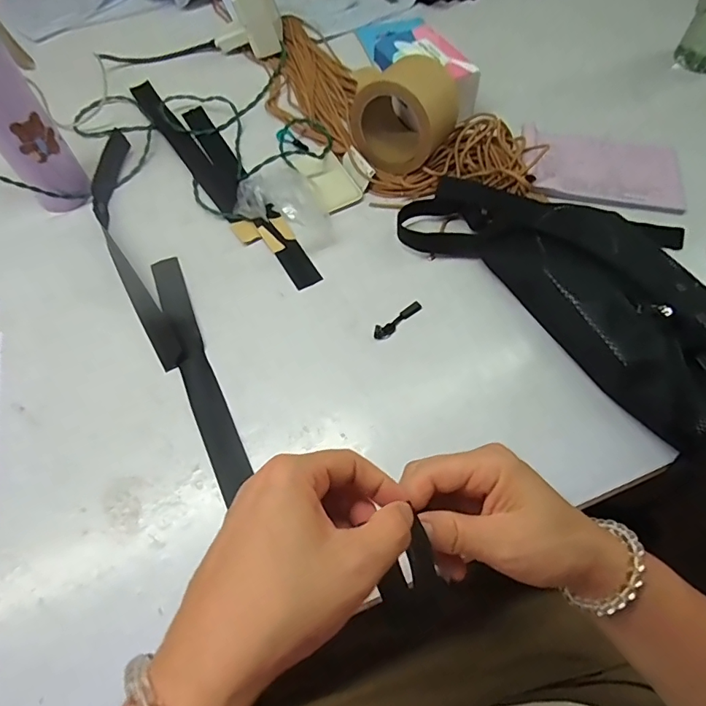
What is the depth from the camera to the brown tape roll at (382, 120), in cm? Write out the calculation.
Edge pixels: (359, 150), (453, 77)
Actual span across the line of sight ≈ 14.0 cm
Apparent span = √((453 - 359)² + (150 - 77)²) = 119 px
Focal length ≈ 470 px
Distance = focal length · actual span / apparent span = 470 · 14.0 / 119 = 55.3 cm
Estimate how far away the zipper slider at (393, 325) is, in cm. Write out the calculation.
Edge pixels: (373, 337), (422, 307)
Actual span across the line of sight ≈ 5.9 cm
Apparent span = √((422 - 373)² + (337 - 307)²) = 57 px
Distance = focal length · actual span / apparent span = 470 · 5.9 / 57 = 48.6 cm
